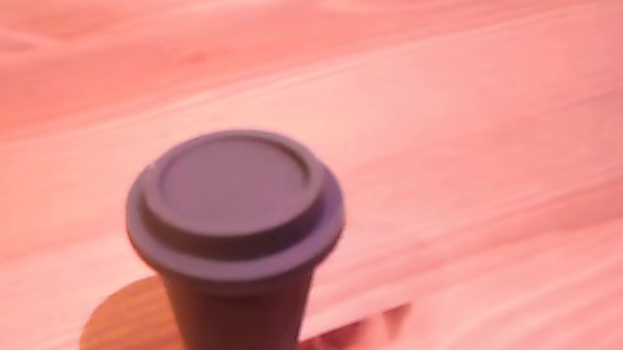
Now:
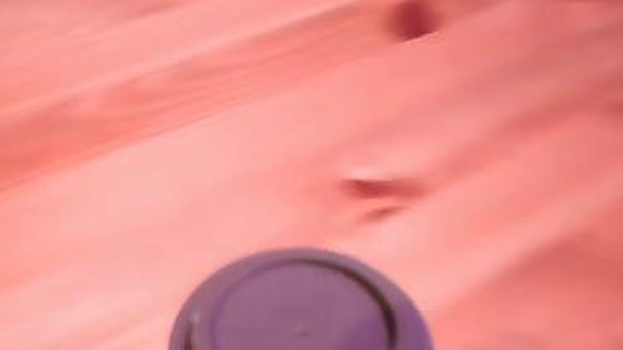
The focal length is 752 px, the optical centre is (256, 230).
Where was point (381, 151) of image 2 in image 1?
out of view
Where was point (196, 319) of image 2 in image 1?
moved
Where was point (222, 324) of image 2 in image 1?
moved
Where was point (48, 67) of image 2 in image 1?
out of view
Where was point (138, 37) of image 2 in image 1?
out of view
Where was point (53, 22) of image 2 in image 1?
out of view
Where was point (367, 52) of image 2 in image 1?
out of view
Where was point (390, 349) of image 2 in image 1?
moved
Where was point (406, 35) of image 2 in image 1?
out of view
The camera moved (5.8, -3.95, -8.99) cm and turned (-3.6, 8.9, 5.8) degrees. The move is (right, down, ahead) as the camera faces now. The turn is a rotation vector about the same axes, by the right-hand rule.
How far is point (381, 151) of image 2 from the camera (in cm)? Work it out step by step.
Same point in image 1: out of view, so can't triangulate
Depth ≈ 33.2 cm
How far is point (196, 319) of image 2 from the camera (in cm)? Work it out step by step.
Same point in image 1: it moved, so can't triangulate
Depth ≈ 9.3 cm
